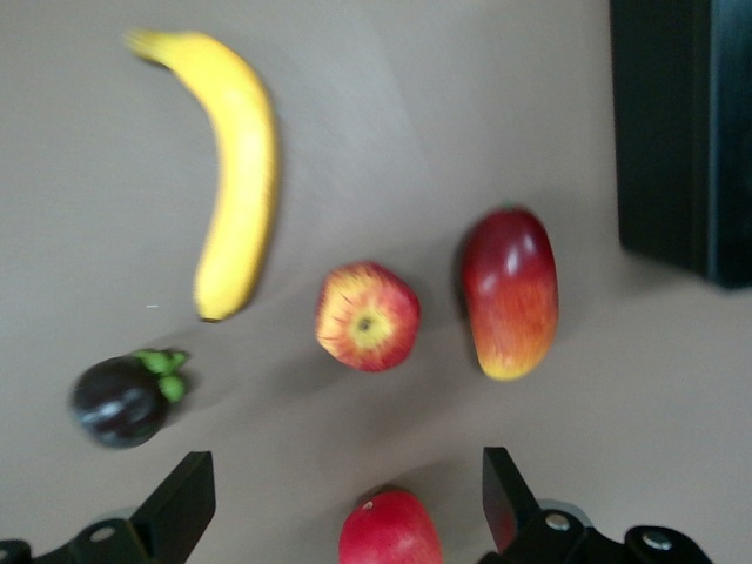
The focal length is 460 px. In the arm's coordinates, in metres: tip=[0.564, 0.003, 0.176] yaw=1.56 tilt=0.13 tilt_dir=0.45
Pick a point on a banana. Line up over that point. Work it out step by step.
Banana: at (230, 93)
Where the gripper would land: (351, 348)
Gap right in the picture ≈ -0.068 m
Gap up in the picture ≈ 0.154 m
Picture right, in the arm's axes = (cos(yaw), sin(yaw)) = (cos(1.56), sin(1.56)) = (0.011, 1.000)
Picture up, in the arm's axes = (-sin(yaw), cos(yaw)) = (-1.000, 0.011)
Move = gap right · picture right + gap up · picture up = -0.068 · (0.011, 1.000) + 0.154 · (-1.000, 0.011) = (-0.155, -0.066) m
New position = tip + move = (0.564, 0.003) + (-0.155, -0.066) = (0.409, -0.063) m
Length of the move = √((-0.155)² + (-0.066)²) = 0.168 m
Already lined up (within 0.02 m)? 0.168 ≥ 0.02, so no
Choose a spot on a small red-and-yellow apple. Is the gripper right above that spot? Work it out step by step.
Small red-and-yellow apple: at (390, 529)
Where the gripper would land: (351, 348)
Gap right in the picture ≈ 0.024 m
Gap up in the picture ≈ -0.140 m
Picture right, in the arm's axes = (cos(yaw), sin(yaw)) = (cos(1.56), sin(1.56)) = (0.011, 1.000)
Picture up, in the arm's axes = (-sin(yaw), cos(yaw)) = (-1.000, 0.011)
Move = gap right · picture right + gap up · picture up = 0.024 · (0.011, 1.000) + (-0.140) · (-1.000, 0.011) = (0.140, 0.022) m
New position = tip + move = (0.564, 0.003) + (0.140, 0.022) = (0.704, 0.025) m
Length of the move = √(0.140² + 0.022²) = 0.142 m
Lined up (within 0.02 m)? 0.142 ≥ 0.02, so no
